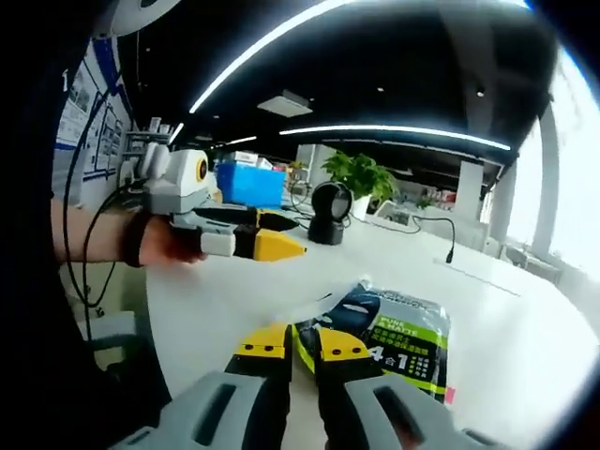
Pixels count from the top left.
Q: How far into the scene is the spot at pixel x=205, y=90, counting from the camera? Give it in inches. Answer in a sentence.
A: In this image, the depth of the spot at pixel x=205, y=90 is roughly 108.8 in.
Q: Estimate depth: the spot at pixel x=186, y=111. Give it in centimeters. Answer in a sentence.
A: The camera is separated from the spot at pixel x=186, y=111 by 387.6 cm.
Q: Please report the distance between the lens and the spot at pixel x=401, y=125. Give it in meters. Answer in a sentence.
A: Along the camera's viewing axis, the spot at pixel x=401, y=125 is 3.395 m out.
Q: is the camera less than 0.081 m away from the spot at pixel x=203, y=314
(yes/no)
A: No
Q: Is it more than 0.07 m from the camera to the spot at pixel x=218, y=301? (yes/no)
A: Yes
